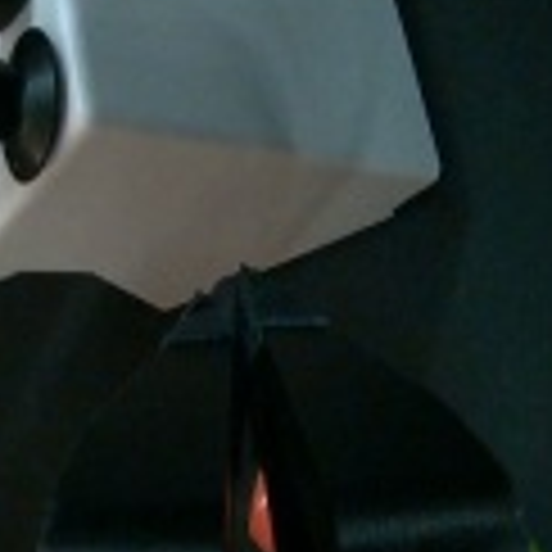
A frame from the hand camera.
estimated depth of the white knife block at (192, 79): 7 in.
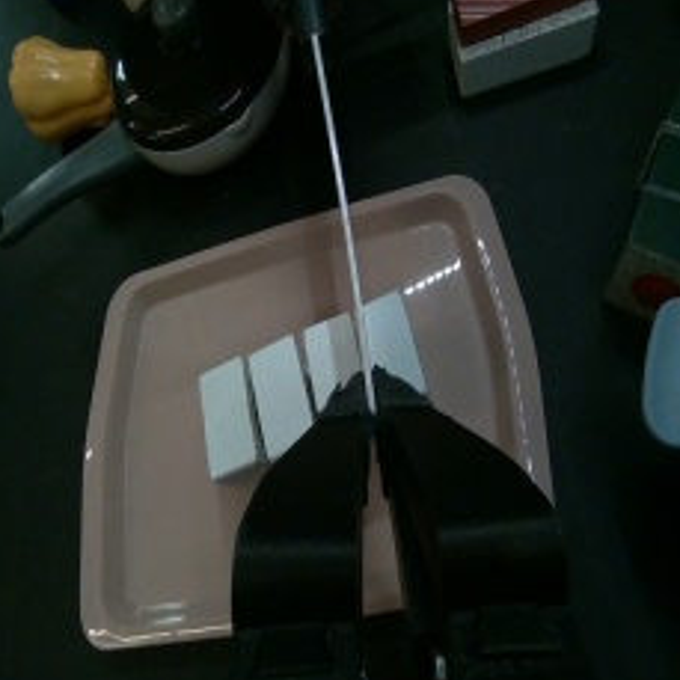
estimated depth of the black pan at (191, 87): 10 in.
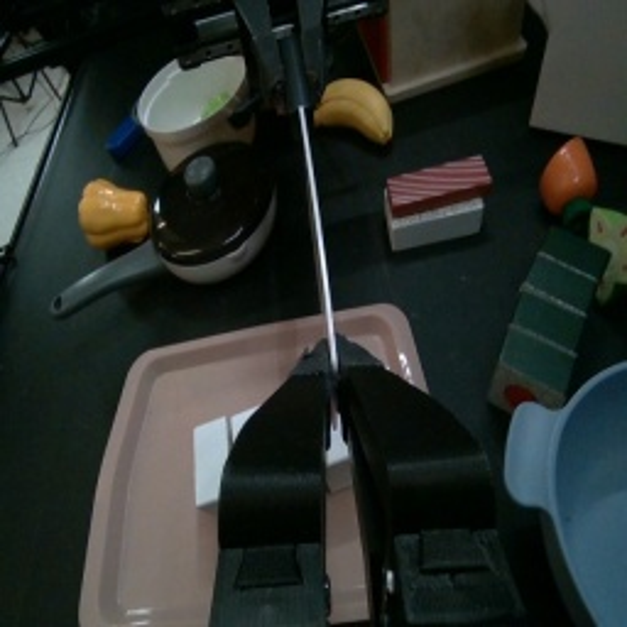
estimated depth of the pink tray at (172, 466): 10 in.
